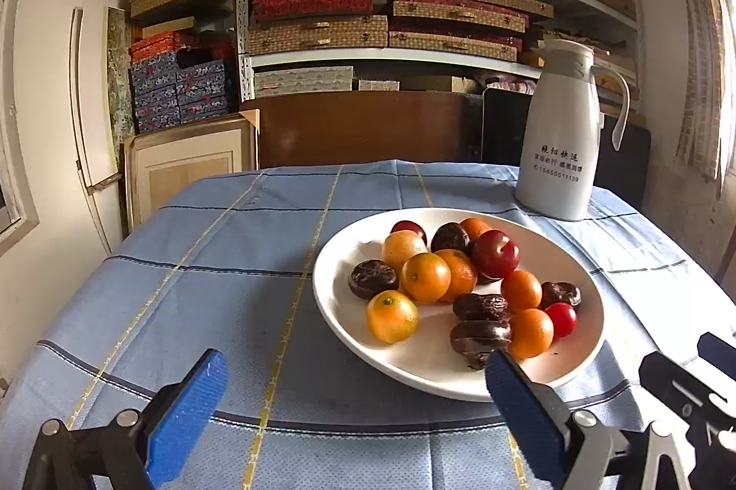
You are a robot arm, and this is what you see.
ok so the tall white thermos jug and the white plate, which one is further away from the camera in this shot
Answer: the tall white thermos jug
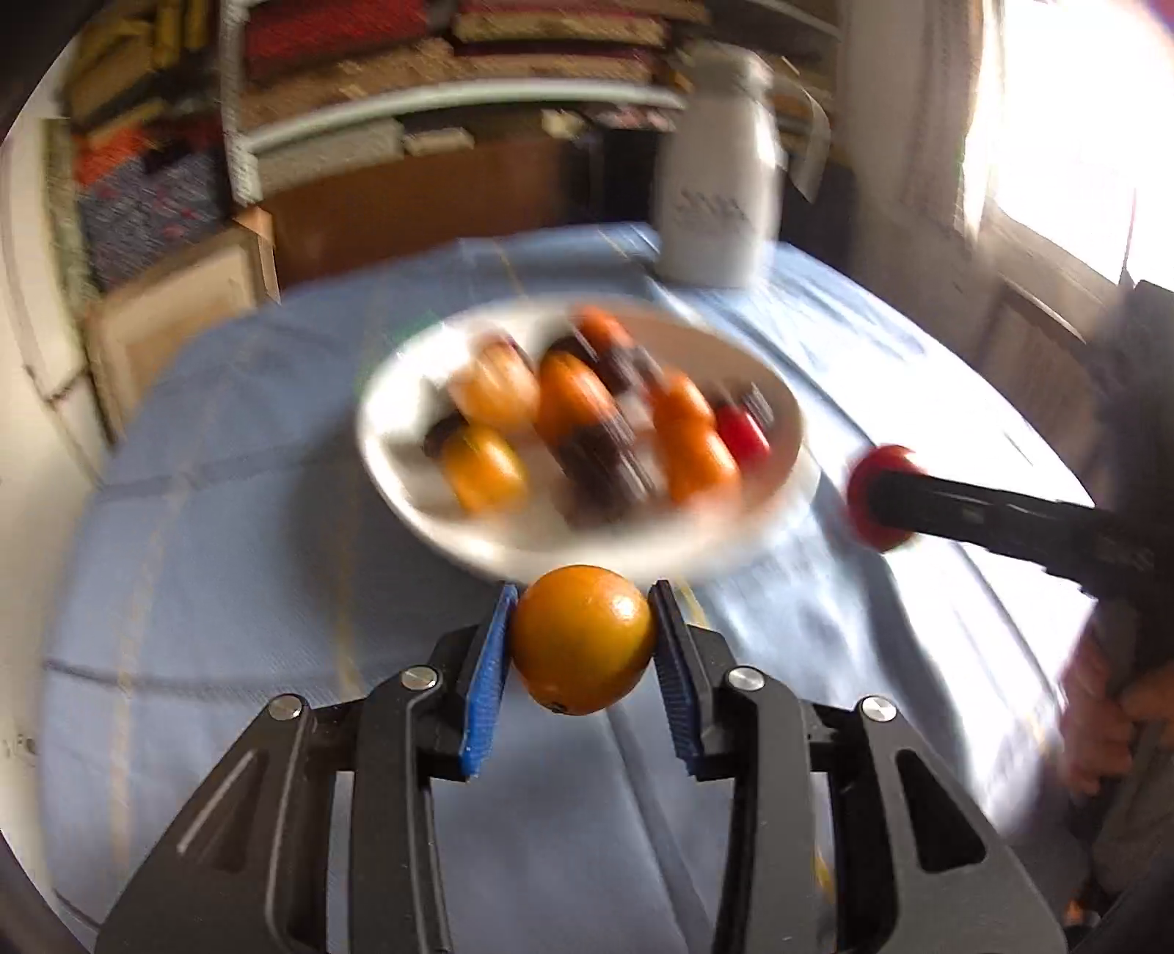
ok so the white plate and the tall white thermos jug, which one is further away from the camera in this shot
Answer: the tall white thermos jug
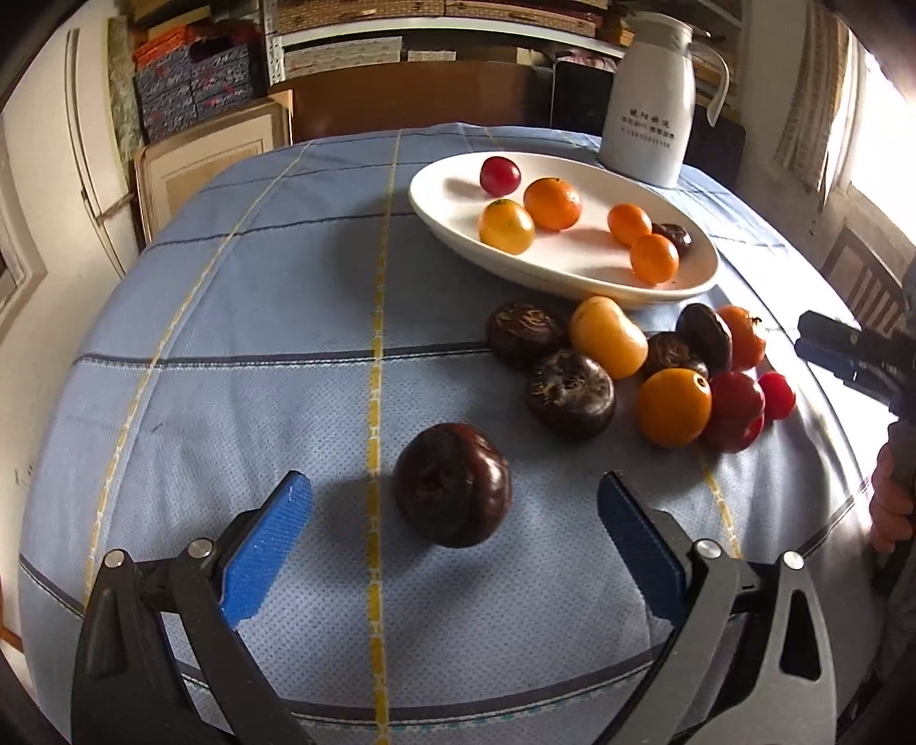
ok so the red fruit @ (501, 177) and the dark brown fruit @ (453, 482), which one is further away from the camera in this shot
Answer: the red fruit
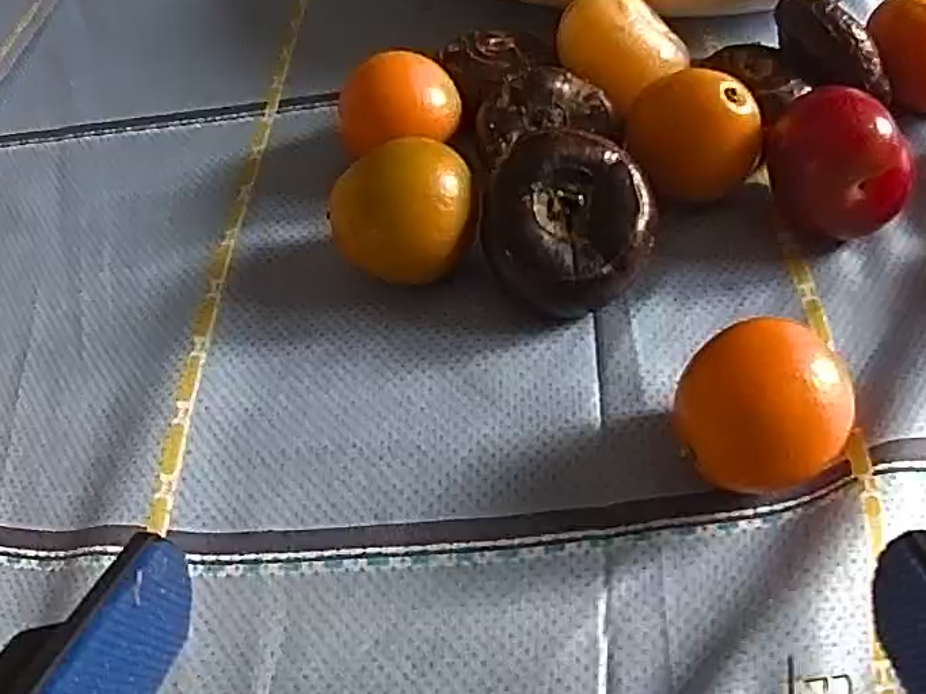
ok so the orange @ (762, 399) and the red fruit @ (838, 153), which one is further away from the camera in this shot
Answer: the red fruit
